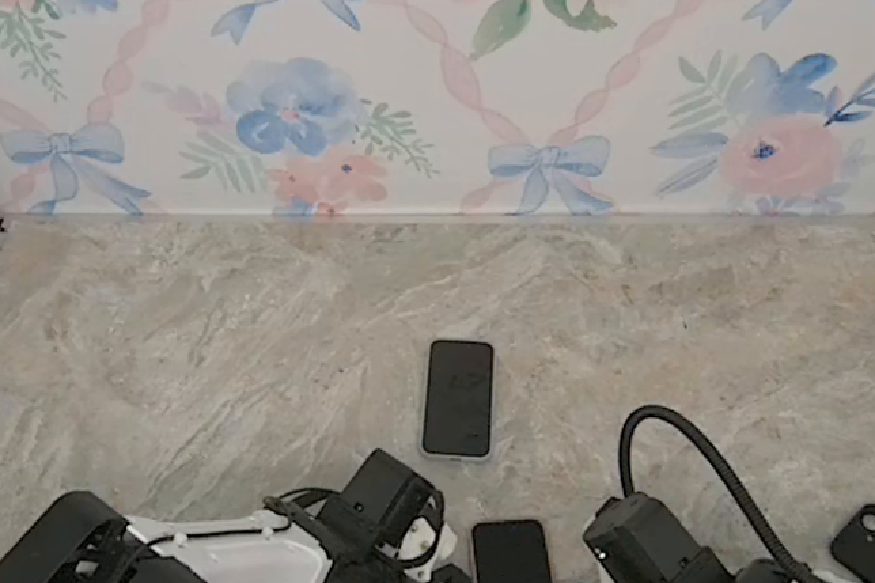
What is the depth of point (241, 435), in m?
1.05
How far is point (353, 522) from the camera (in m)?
0.76
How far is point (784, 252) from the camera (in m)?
1.21
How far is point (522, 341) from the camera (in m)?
1.12
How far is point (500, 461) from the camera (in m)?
1.03
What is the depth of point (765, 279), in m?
1.19
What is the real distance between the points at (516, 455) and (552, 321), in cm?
18.8
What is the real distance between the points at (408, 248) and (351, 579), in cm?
60.3
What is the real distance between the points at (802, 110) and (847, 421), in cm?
35.7
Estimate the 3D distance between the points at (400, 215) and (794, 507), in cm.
56.7
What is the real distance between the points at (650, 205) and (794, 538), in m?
0.46
